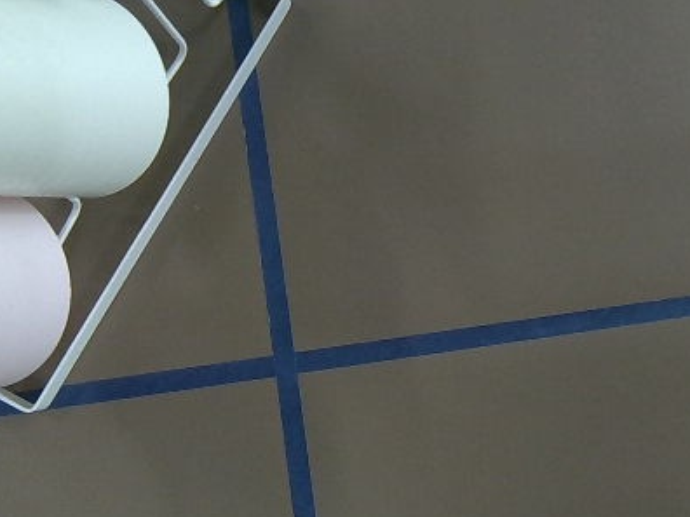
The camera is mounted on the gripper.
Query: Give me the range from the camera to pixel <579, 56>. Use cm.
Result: 39 cm
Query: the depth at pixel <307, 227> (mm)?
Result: 386 mm
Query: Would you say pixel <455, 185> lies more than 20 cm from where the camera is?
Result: yes
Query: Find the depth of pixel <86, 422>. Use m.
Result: 0.38 m
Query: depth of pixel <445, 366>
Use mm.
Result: 375 mm
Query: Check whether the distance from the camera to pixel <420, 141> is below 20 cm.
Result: no
